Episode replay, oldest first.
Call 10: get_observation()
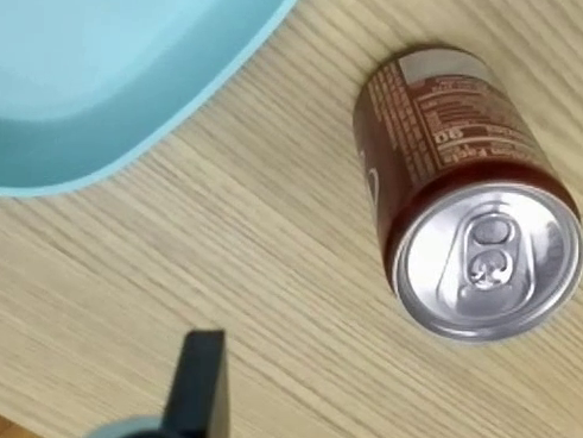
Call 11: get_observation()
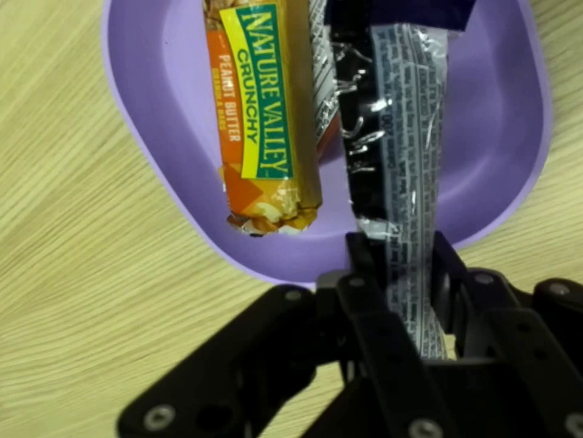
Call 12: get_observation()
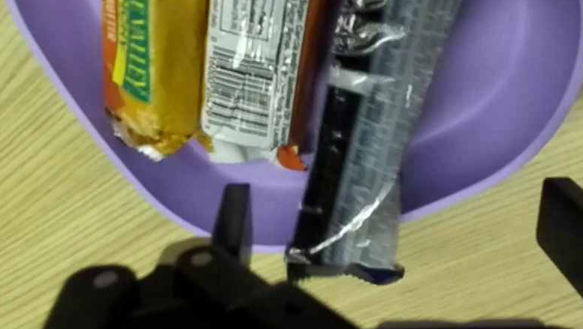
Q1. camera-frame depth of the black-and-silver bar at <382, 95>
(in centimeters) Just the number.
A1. 18.1

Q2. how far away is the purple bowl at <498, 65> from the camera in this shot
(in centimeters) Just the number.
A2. 20.1

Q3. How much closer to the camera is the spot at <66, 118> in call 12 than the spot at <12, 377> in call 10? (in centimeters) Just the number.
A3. 11.3

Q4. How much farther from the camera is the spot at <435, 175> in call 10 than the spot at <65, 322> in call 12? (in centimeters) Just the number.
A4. 13.3

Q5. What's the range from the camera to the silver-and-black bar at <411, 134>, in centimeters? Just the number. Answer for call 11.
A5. 13.1

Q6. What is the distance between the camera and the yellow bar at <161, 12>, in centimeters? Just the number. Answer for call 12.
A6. 18.7

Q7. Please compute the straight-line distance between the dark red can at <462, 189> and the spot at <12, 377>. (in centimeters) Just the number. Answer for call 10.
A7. 23.8

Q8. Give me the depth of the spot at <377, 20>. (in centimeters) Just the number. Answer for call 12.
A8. 17.1

